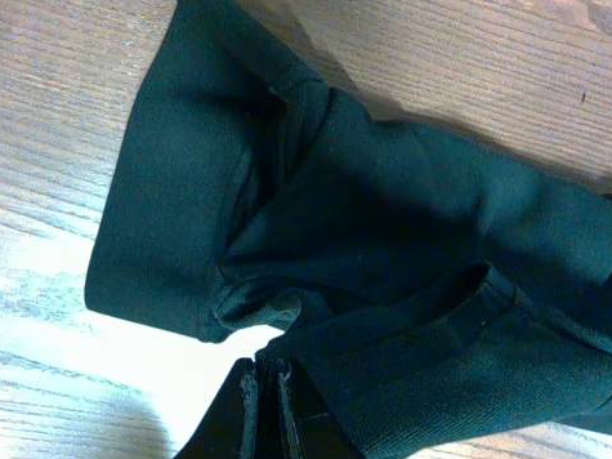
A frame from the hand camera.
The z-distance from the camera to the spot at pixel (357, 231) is 0.239 m.
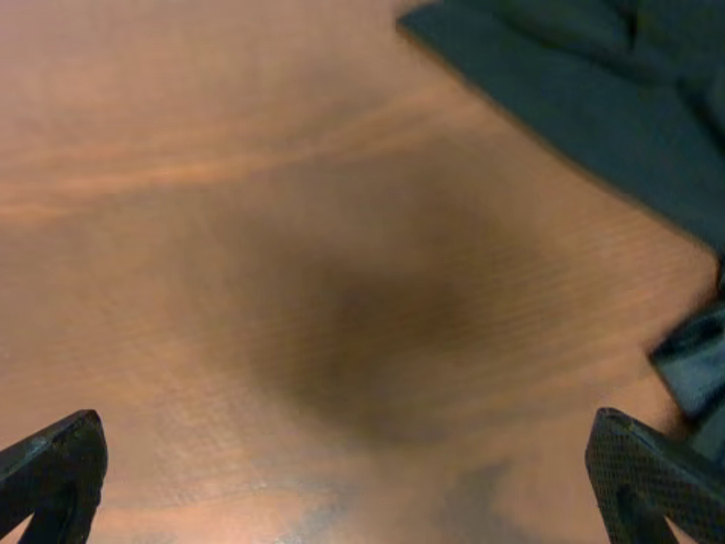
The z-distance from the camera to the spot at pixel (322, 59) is 0.316 m.
